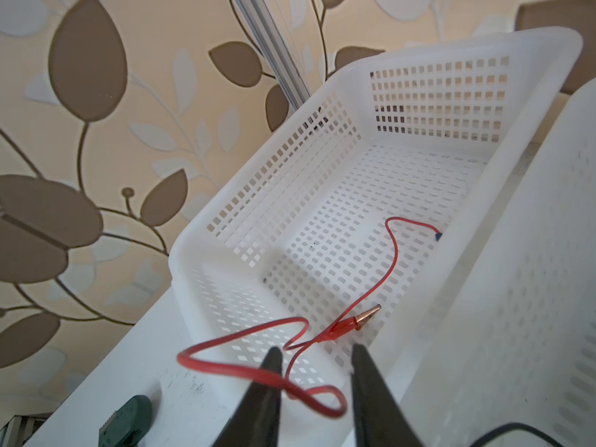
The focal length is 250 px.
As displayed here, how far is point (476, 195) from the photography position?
138 mm

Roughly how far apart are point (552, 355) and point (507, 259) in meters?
0.10

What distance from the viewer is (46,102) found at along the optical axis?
0.36 metres

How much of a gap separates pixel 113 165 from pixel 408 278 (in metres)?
0.46

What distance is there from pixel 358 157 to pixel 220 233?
0.740 ft

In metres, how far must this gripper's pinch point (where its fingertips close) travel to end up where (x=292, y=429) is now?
0.06

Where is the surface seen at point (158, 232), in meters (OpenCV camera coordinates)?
(-0.255, 0.016, 0.486)

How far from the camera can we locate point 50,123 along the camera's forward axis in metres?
0.36

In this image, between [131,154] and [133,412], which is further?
[131,154]

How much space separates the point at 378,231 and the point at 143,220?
16.07 inches

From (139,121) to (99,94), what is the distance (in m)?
0.05

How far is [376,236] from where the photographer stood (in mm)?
279

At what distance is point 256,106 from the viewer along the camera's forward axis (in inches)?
20.10

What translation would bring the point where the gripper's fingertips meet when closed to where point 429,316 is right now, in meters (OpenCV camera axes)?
(0.057, -0.006, 0.022)

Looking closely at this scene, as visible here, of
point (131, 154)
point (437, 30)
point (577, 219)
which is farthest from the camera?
point (131, 154)

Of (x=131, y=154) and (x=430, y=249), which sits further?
(x=131, y=154)

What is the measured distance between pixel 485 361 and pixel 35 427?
0.69m

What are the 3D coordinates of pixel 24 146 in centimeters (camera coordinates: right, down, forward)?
(-36.1, -9.6, 36.0)

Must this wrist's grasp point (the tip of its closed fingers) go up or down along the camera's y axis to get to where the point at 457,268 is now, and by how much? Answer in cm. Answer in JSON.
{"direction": "up", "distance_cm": 2.7}

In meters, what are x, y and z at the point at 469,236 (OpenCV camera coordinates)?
(0.092, 0.006, 0.127)

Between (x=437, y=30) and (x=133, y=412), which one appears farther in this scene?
(x=133, y=412)

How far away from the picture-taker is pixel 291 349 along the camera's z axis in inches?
9.18

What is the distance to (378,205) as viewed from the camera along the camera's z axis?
30.3 centimetres

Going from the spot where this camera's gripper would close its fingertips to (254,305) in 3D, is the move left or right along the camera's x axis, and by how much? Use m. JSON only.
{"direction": "left", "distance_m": 0.051}

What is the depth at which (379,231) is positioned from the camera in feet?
0.92

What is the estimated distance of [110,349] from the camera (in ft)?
1.66

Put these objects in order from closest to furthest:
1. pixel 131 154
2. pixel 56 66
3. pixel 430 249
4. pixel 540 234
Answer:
pixel 540 234 → pixel 430 249 → pixel 56 66 → pixel 131 154
